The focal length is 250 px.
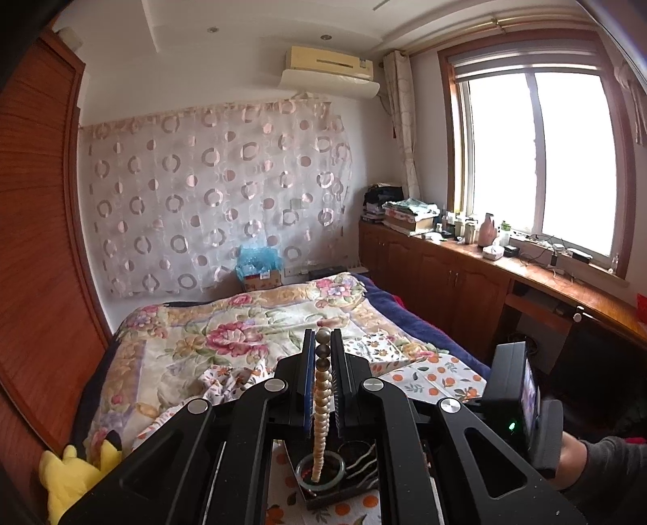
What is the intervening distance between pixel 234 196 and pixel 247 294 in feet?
2.894

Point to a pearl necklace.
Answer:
[321, 399]

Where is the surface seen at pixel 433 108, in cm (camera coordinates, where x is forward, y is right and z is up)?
(163.8, 94.8, 143.3)

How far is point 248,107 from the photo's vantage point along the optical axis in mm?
1588

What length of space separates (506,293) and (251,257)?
185.4 cm

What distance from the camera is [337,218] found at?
2200 mm

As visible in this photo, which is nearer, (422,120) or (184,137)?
(184,137)

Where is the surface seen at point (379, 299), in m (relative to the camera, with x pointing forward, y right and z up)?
(1.362, 0.311, -0.136)

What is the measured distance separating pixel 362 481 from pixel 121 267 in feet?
7.106

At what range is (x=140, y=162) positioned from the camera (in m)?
1.371

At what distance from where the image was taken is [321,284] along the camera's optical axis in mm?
1515

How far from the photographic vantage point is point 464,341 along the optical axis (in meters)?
1.417

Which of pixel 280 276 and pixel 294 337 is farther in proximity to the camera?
pixel 280 276

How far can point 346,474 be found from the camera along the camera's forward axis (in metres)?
0.254

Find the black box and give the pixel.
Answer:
[323, 494]

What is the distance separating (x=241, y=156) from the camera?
1715 mm

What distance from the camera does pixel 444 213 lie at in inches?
71.21

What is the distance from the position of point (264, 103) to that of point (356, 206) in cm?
125.2

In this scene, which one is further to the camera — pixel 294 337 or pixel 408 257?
pixel 408 257
